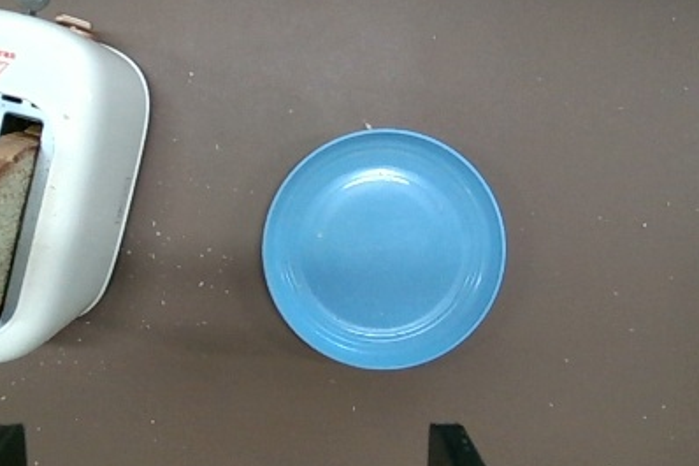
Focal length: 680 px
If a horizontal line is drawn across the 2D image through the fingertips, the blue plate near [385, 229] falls above it.
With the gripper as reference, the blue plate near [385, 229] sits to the right.
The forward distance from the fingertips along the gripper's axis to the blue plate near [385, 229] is 409mm.
